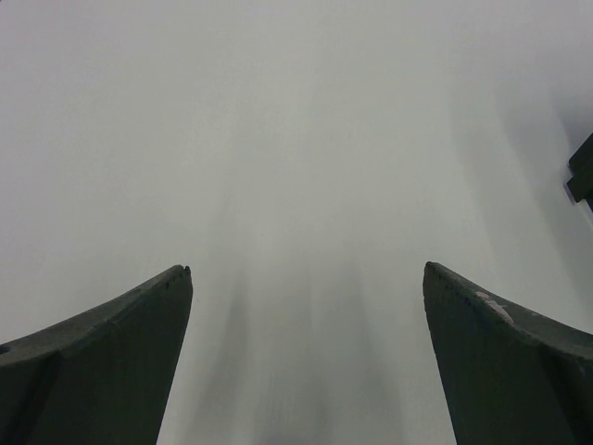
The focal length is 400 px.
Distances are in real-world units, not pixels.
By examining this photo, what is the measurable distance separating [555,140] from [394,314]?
0.536ft

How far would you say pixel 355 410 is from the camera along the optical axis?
179 mm

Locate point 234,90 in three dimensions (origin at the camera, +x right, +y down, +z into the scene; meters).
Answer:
(-0.043, -0.092, 0.281)

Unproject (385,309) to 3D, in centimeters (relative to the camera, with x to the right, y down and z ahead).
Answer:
(4.6, 4.4, 20.2)

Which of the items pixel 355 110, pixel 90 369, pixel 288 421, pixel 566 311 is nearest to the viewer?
pixel 90 369

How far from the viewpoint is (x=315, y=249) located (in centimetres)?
21.9

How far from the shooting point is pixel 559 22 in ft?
1.02

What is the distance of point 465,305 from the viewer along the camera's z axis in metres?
0.11

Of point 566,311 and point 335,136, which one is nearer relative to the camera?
point 566,311

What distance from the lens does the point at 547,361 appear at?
69mm

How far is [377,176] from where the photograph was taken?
0.24 metres

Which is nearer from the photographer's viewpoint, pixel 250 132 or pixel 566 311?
pixel 566 311

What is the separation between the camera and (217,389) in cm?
18.6

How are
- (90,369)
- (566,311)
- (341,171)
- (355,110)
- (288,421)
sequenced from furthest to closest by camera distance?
(355,110) → (341,171) → (566,311) → (288,421) → (90,369)

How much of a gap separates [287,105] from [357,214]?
0.10m

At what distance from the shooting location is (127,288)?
0.692 ft

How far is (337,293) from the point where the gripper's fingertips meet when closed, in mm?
63

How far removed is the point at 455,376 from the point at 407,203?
0.432 feet

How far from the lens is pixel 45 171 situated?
24.9 cm

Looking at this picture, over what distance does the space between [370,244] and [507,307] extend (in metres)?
0.12

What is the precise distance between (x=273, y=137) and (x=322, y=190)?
0.05 metres

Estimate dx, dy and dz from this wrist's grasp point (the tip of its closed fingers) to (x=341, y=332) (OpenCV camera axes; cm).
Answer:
(1.9, 3.5, 4.8)

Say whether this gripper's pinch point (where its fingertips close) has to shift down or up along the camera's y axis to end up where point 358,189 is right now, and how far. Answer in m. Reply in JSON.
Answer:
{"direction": "up", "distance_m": 0.039}

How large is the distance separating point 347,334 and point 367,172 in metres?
0.10

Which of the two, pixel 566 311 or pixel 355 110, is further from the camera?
pixel 355 110

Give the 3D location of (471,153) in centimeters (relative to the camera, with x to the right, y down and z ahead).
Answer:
(11.1, -4.4, 24.9)

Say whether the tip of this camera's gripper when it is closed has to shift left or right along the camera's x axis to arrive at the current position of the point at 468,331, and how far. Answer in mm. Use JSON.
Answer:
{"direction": "right", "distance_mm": 42}
